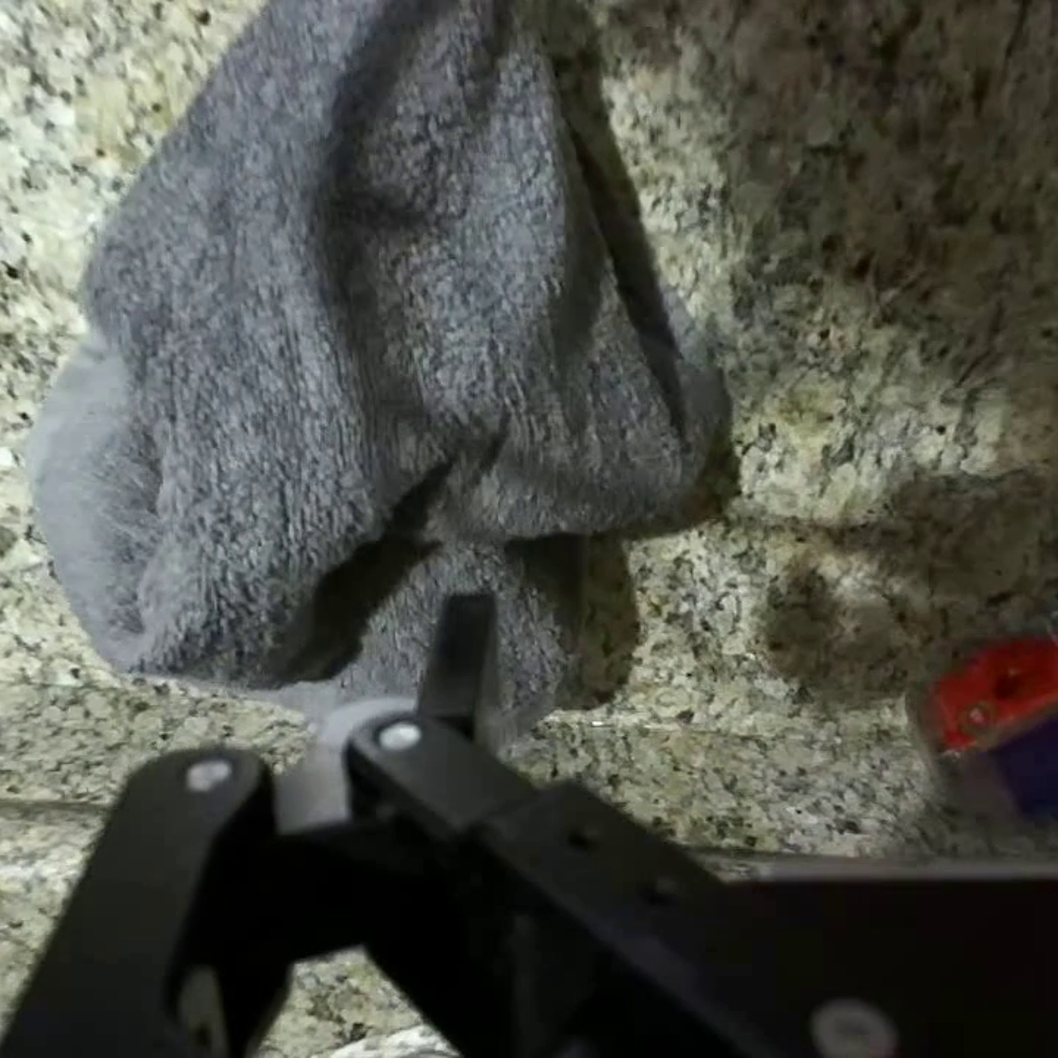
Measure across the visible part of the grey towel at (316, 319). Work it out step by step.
True size ≈ 13.2 cm
Opposite edges: (207, 79), (416, 539)
Size in pixels = √((416 − 207)² + (539 − 79)²) = 505 px
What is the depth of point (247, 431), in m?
0.24
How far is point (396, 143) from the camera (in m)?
0.26
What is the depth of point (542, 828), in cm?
9.3
